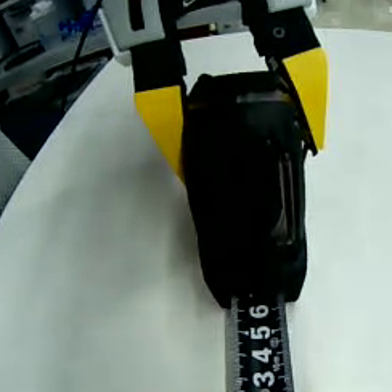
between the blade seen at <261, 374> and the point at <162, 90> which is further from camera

point at <162, 90>

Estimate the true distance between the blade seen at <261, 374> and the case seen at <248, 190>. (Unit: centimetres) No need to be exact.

7

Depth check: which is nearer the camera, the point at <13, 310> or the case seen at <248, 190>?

case seen at <248, 190>

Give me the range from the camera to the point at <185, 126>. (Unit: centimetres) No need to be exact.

13

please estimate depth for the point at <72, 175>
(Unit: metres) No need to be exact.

0.27

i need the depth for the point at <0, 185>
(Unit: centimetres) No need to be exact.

28

